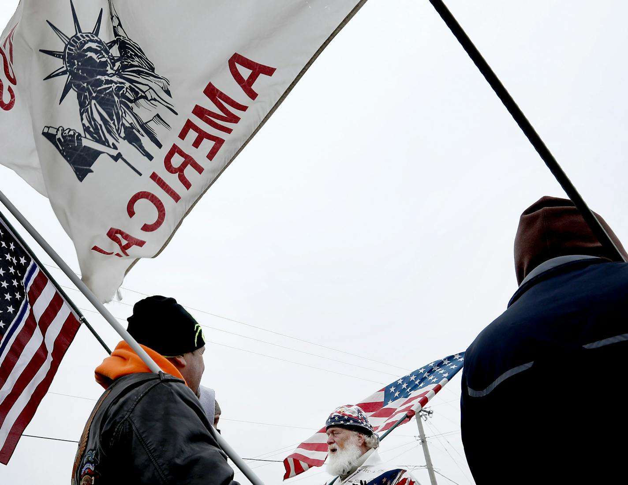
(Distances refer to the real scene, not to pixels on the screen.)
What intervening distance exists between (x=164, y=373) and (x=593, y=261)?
4.62 ft

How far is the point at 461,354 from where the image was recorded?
8195 millimetres

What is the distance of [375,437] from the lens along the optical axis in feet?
17.4

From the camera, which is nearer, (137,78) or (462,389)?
(462,389)

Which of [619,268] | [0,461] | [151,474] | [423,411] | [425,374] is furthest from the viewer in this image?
[423,411]

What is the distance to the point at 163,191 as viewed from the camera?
2289 mm

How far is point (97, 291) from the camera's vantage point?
2418mm

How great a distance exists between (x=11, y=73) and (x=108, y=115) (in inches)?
28.2

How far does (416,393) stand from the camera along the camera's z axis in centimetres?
755

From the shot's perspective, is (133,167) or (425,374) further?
(425,374)

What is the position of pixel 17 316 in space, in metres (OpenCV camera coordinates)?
(-1.60, 0.40, 2.86)

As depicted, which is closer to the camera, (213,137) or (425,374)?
(213,137)

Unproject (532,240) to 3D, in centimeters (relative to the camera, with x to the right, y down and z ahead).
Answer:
(70, -1, 169)

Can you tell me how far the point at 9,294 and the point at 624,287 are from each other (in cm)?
288

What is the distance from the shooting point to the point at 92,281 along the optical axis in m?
2.42

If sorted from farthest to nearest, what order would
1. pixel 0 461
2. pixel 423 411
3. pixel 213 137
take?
pixel 423 411 > pixel 0 461 > pixel 213 137

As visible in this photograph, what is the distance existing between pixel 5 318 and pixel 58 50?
1435mm

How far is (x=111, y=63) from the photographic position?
2320 mm

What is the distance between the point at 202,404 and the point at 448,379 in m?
4.68

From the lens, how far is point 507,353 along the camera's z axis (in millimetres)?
1394

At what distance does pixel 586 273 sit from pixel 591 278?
0.04 meters

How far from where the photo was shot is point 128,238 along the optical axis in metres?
2.34

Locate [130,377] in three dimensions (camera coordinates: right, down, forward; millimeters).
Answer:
(-665, 490, 1914)
